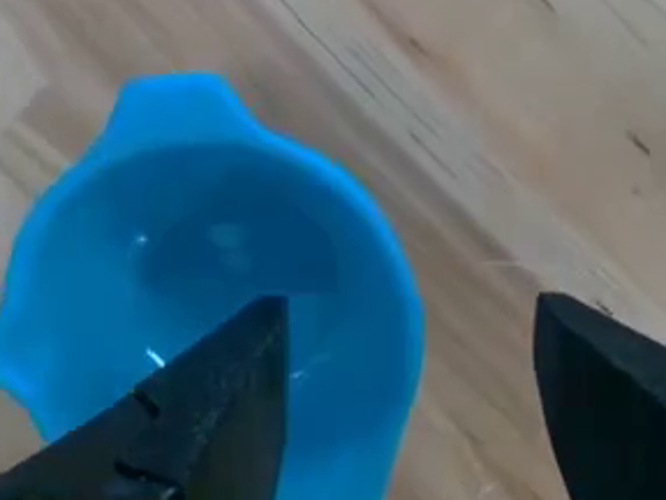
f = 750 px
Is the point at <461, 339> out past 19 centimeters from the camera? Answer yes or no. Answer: No
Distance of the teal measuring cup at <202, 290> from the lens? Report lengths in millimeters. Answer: Looks like 147 millimeters.
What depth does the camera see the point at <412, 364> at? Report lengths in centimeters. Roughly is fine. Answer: 12 centimeters from the camera.
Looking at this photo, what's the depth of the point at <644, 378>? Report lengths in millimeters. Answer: It's roughly 77 millimeters from the lens.
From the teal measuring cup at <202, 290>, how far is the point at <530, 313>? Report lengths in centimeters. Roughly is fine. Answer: It comes to 6 centimeters.
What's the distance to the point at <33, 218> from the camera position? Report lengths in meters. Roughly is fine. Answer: Looks like 0.12 meters.
